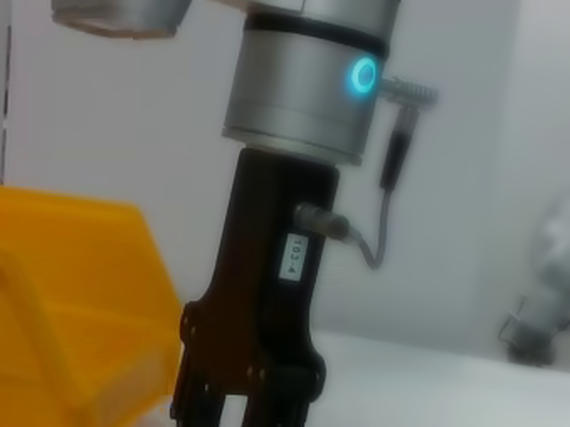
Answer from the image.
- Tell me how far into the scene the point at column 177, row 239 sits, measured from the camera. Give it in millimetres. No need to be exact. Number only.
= 845
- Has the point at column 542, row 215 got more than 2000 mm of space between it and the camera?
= yes
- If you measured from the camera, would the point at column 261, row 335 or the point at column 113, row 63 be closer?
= point at column 261, row 335
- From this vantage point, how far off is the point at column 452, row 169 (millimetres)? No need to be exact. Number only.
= 809
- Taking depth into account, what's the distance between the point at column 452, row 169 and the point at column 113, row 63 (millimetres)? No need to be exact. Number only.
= 285
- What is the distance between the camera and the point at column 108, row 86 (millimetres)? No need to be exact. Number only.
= 838
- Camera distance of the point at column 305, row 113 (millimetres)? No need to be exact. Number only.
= 382
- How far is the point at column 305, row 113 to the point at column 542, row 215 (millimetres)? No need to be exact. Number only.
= 2280
